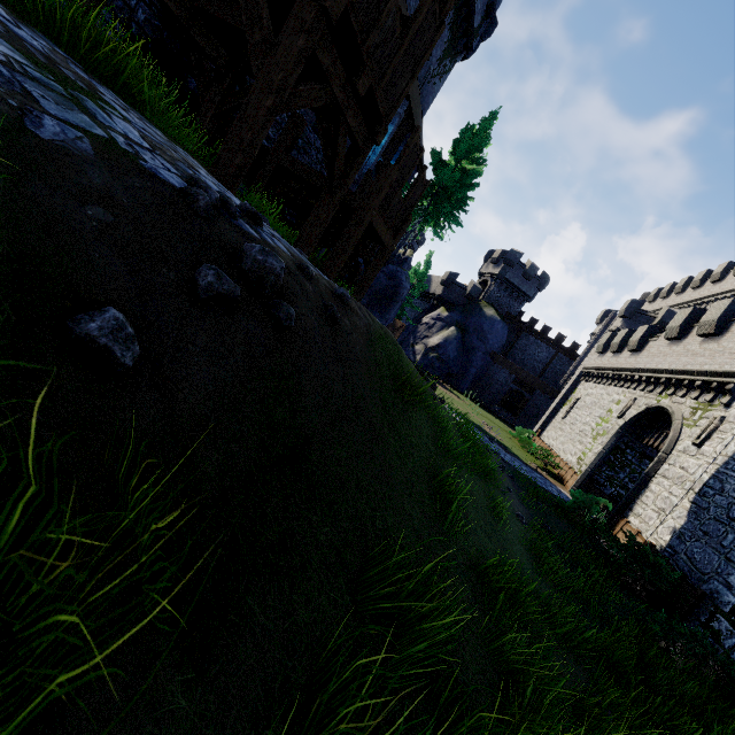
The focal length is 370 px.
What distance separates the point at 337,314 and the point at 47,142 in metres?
2.02

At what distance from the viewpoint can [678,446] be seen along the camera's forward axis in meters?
15.8

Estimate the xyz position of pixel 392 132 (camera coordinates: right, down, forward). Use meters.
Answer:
(1.46, -13.91, 21.77)

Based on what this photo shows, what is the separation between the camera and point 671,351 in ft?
66.2

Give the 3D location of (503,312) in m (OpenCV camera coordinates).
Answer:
(17.10, -6.86, 46.19)

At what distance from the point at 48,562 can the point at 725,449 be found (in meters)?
18.9

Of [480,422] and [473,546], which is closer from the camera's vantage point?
[473,546]

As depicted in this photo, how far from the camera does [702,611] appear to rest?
1059 cm

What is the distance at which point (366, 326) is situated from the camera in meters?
4.19

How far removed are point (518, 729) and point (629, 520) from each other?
16622 mm

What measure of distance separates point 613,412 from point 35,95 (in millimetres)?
27596

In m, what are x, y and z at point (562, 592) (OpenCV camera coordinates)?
(3.94, 4.54, 7.44)

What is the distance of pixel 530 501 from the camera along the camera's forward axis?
527 inches

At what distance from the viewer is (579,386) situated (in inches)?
1261

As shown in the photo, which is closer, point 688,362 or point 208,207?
point 208,207

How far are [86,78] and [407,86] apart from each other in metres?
6.62

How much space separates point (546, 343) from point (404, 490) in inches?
1930

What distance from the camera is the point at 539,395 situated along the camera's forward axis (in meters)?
40.9

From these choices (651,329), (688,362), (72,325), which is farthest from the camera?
(651,329)

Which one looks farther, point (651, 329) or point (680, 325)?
point (651, 329)

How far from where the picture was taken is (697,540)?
1216 cm

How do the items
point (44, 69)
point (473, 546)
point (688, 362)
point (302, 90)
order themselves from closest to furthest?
point (44, 69) → point (473, 546) → point (302, 90) → point (688, 362)

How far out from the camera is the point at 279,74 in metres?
4.97
